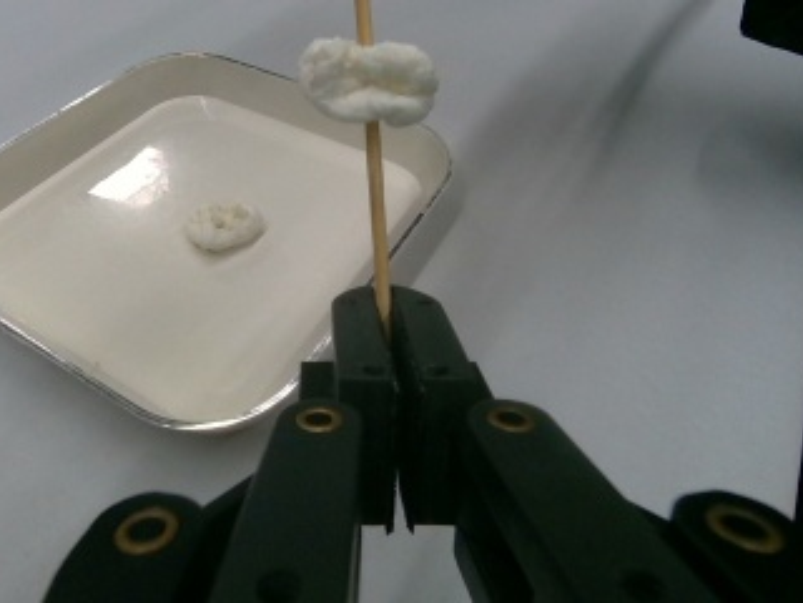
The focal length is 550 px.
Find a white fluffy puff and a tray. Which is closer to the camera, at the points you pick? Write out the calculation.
White fluffy puff: pixel (365, 81), depth ≈ 10.1 cm
Tray: pixel (181, 325), depth ≈ 17.3 cm
Depths: 10.1 < 17.3
Closer to the camera: white fluffy puff
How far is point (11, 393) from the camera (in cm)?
16.0
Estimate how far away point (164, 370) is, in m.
0.16
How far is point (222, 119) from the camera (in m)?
0.24
